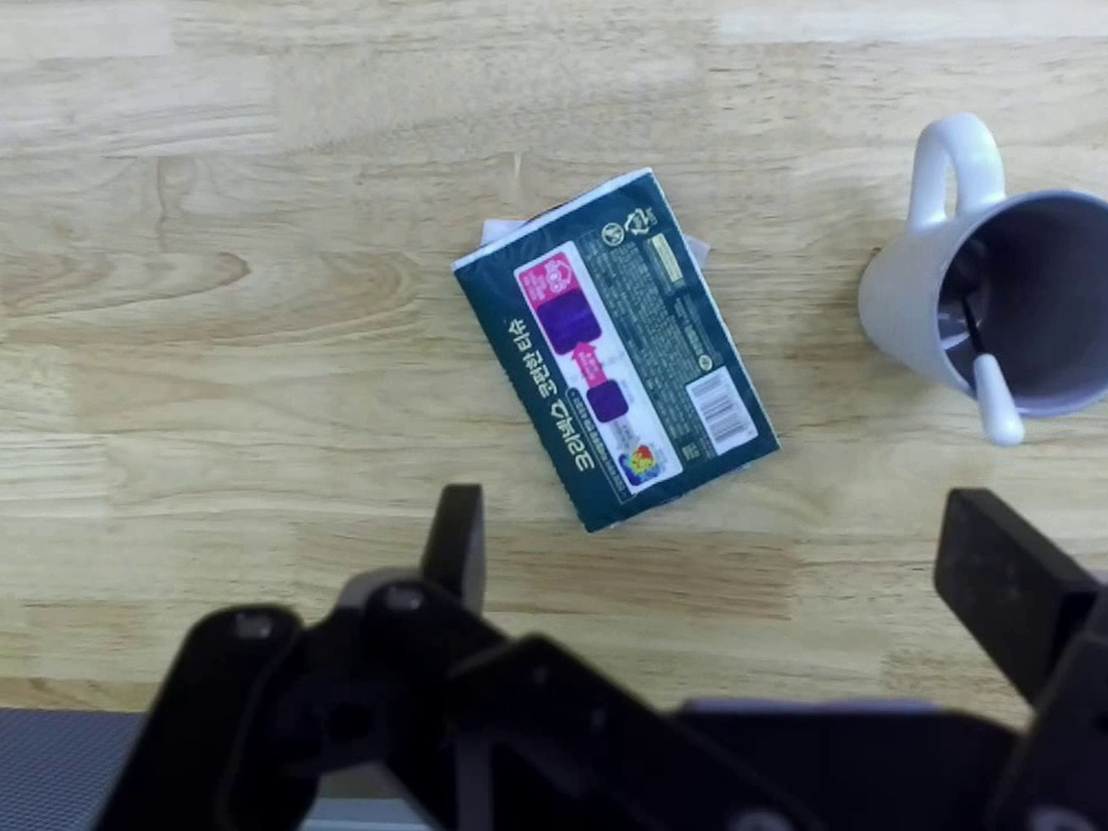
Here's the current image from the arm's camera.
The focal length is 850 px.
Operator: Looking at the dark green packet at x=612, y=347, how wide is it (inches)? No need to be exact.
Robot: 4in
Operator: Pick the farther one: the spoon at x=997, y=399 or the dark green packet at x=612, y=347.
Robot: the dark green packet
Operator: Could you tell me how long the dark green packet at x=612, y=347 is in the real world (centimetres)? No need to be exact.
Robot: 16cm
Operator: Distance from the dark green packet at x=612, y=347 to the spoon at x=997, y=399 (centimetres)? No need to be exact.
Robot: 18cm
